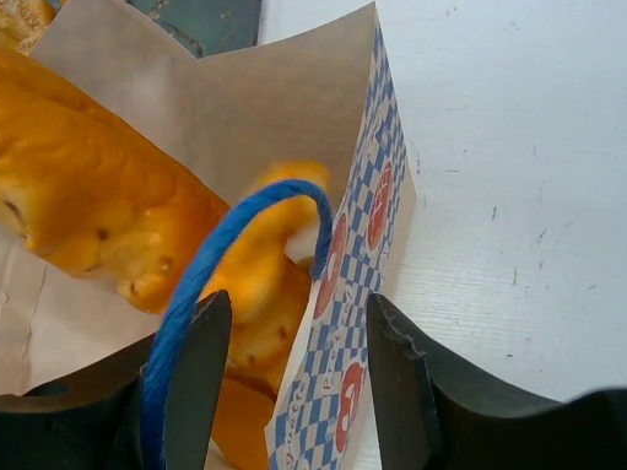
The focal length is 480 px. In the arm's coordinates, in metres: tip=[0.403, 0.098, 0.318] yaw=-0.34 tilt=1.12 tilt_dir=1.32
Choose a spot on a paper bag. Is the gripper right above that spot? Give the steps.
Paper bag: pixel (309, 96)
Where the gripper would land: (332, 322)
Gap right in the image ≈ -0.012 m
Gap up in the image ≈ 0.115 m
Image right, in the arm's axes = (cos(yaw), sin(yaw)) = (cos(-0.34), sin(-0.34)) = (0.943, -0.333)
Image up, in the arm's axes = (-sin(yaw), cos(yaw)) = (0.333, 0.943)
Move = gap right * image right + gap up * image up = -0.012 * (0.943, -0.333) + 0.115 * (0.333, 0.943) = (0.027, 0.112) m
Target = tip + move = (0.403, 0.098) + (0.027, 0.112) = (0.430, 0.210) m
Distance to move = sqrt(0.027^2 + 0.112^2) = 0.115 m
Lined up (within 0.02 m)? 0.115 >= 0.02, so no
